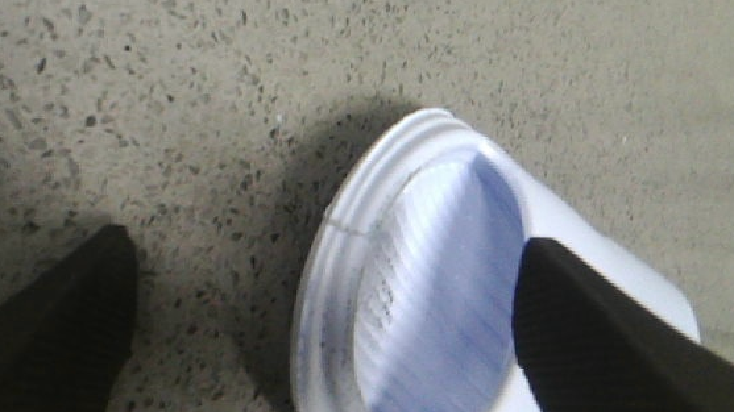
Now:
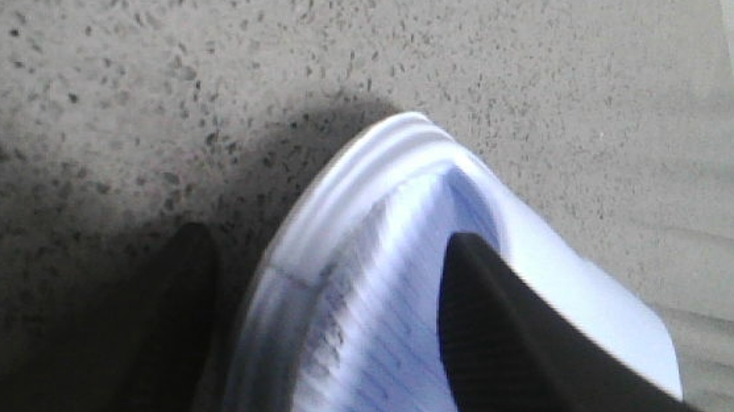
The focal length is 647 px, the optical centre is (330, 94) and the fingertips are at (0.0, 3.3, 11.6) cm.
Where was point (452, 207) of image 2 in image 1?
[481, 194]
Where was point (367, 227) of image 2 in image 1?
[406, 201]
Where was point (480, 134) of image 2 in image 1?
[504, 136]
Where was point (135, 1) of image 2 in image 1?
[211, 23]
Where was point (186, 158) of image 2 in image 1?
[255, 148]
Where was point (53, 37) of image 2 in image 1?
[154, 51]
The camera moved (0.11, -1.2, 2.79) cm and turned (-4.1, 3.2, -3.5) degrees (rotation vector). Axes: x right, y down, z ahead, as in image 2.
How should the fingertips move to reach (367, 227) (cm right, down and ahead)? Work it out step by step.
Match in image 1: (406, 201)
Lens distortion: small
With the camera's turn undone = (406, 201) rotated by (4.1, -3.2, 3.5) degrees = (364, 157)
Shift in y = 157 − 227 = -70 px
Pixels from centre = 157 − 94 = 63 px
Depth = (focal length × move down − pixels from centre × move ahead) / shift = (647 × (-1.2) − 63 × 2.79) / (-70) = (-776.4 − 175.77) / (-70) = -952.17 / (-70) = 13.6 cm
Right of the camera = (x − centre x) × depth / focal length = (367 − 330) × 13.6 / 647 = 0.8 cm
Down from the camera = (y − centre y) × depth / focal length = (227 − 94) × 13.6 / 647 = 2.8 cm
Offset = (right, down, depth) − fingertips = (0.8, 2.8, 13.6) − (0.0, 3.3, 11.6) = (0.8, -0.5, 2.0) cm
Is that point where the fingertips would close? no
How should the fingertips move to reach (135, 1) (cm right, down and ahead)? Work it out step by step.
Match in image 1: (211, 23)
Lens distortion: small
With the camera's turn undone = (211, 23) rotated by (4.1, -3.2, 3.5) degrees = (178, -34)
Shift in x = 178 − 135 = 43 px
Pixels from centre = 178 − 330 = -152 px
Depth = (focal length × move right − pixels from centre × move ahead) / shift = (647 × 0.11 − (-152) × 2.79) / 43 = (71.17 − (-424.08)) / 43 = 495.25 / 43 = 11.5 cm
Right of the camera = (x − centre x) × depth / focal length = (135 − 330) × 11.5 / 647 = -3.5 cm
Down from the camera = (y − centre y) × depth / focal length = (1 − 94) × 11.5 / 647 = -1.7 cm
Offset = (right, down, depth) − fingertips = (-3.5, -1.7, 11.5) − (0.0, 3.3, 11.6) = (-3.5, -5.0, -0.1) cm
Is that point where the fingertips would close? no
